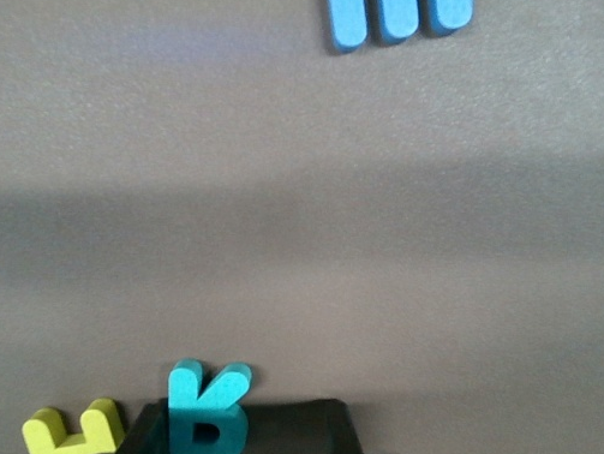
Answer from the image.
### Could you estimate how far the spot at pixel (362, 49) is from the camera?
13.5 centimetres

### Does the spot at pixel (54, 169) sit beyond the 9 centimetres mark from the camera? Yes or no?
yes

### Compute the norm of the vector from the spot at pixel (191, 107) to the spot at pixel (435, 405).
12.2 centimetres

